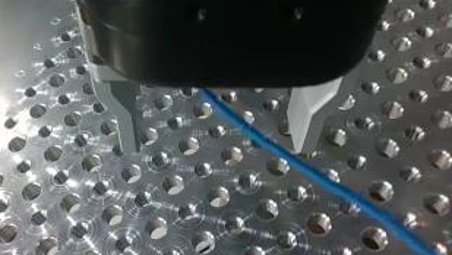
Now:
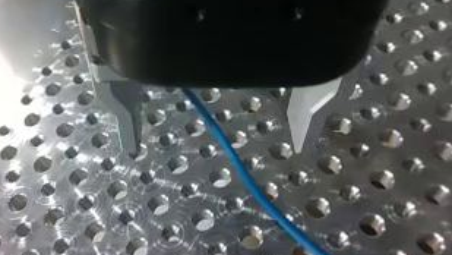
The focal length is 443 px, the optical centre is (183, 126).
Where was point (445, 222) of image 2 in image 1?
[446, 231]
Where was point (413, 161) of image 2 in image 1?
[410, 171]
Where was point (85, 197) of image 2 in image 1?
[79, 223]
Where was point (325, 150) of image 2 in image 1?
[322, 163]
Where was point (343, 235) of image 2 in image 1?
[346, 251]
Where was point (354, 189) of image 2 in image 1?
[354, 203]
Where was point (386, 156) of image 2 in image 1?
[384, 166]
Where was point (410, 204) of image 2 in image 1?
[411, 215]
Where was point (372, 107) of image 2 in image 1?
[366, 117]
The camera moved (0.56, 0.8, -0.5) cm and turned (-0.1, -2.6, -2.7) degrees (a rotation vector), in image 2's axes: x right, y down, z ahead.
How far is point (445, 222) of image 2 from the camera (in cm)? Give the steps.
Match in image 1: (446, 231)
Lens distortion: small
Without the rotation = (446, 231) rotated by (0.1, 2.6, 2.7) degrees = (468, 246)
Parallax in y = 246 − 222 = 24 px
Pixels from centre = 246 − 126 = 120 px
Depth = (focal length × move down − pixels from centre × move ahead) ÷ parallax = (443 × 0.8 − 120 × (-0.5)) ÷ 24 = (354.4 − (-60)) ÷ 24 = 414.4 ÷ 24 = 17.3 cm
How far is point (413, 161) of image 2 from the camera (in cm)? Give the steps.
Match in image 1: (410, 171)
Lens distortion: small
Without the rotation = (410, 171) rotated by (0.1, 2.6, 2.7) degrees = (434, 183)
Parallax in y = 183 − 161 = 22 px
Pixels from centre = 183 − 126 = 57 px
Depth = (focal length × move down − pixels from centre × move ahead) ÷ parallax = (443 × 0.8 − 57 × (-0.5)) ÷ 22 = (354.4 − (-28.5)) ÷ 22 = 382.9 ÷ 22 = 17.4 cm
